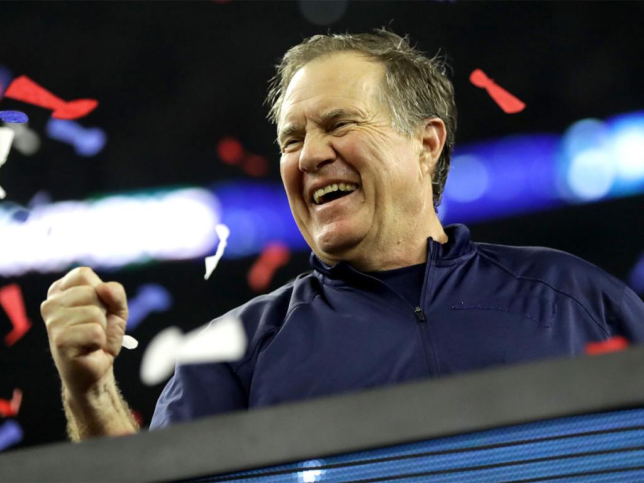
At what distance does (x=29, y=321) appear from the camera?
164 inches

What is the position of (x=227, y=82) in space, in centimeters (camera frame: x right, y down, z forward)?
(-24, -41, 426)

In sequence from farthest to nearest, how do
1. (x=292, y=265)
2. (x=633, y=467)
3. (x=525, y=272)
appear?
1. (x=292, y=265)
2. (x=525, y=272)
3. (x=633, y=467)

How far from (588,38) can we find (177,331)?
4.07 ft

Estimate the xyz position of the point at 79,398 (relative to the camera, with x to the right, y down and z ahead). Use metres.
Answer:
(-0.28, 0.18, 1.89)

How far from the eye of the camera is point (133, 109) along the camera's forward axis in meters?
4.27

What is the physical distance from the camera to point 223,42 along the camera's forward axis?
4.33m

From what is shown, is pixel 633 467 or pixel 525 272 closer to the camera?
pixel 633 467

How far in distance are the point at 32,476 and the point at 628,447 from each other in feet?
1.17

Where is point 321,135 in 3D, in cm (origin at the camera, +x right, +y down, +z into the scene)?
(0, -20, 309)

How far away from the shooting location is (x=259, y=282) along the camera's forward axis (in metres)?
4.02

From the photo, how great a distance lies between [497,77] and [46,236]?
1.24 meters

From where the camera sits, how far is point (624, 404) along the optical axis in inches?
35.4

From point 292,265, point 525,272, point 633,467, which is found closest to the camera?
point 633,467

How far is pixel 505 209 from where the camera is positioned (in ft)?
12.8

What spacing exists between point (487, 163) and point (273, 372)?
159 cm

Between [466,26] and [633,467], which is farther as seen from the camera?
[466,26]

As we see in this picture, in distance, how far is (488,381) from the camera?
0.92 meters

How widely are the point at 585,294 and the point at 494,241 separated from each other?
1.18 m

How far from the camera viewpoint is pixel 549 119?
4.02 m

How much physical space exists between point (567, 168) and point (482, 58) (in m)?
0.35

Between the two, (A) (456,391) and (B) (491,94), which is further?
(B) (491,94)

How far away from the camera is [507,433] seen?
3.06ft
